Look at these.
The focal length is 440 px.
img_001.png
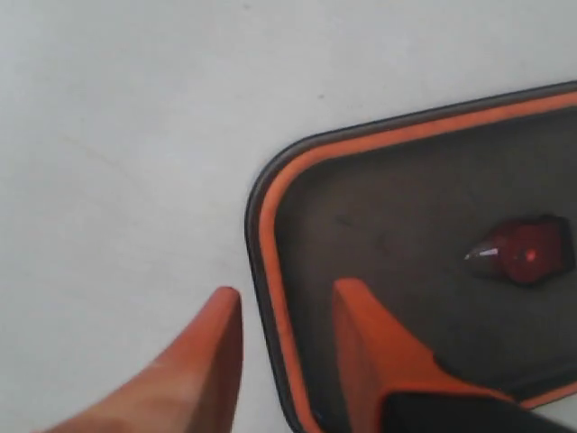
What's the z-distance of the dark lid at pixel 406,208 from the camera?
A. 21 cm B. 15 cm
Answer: A. 21 cm
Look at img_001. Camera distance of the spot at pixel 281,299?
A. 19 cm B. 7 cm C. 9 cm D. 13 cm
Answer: A. 19 cm
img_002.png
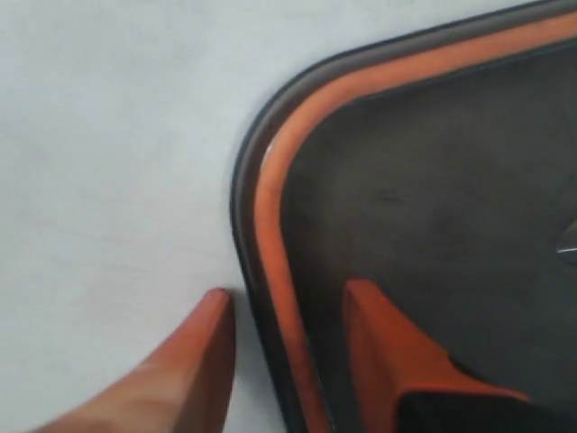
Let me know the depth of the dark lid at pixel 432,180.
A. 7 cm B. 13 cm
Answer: B. 13 cm
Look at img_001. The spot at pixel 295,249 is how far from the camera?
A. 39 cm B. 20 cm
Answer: B. 20 cm
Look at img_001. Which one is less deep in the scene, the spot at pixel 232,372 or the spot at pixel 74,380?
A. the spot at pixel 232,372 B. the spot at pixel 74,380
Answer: A. the spot at pixel 232,372
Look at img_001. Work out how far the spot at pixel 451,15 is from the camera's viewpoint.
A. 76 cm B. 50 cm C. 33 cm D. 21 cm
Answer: D. 21 cm
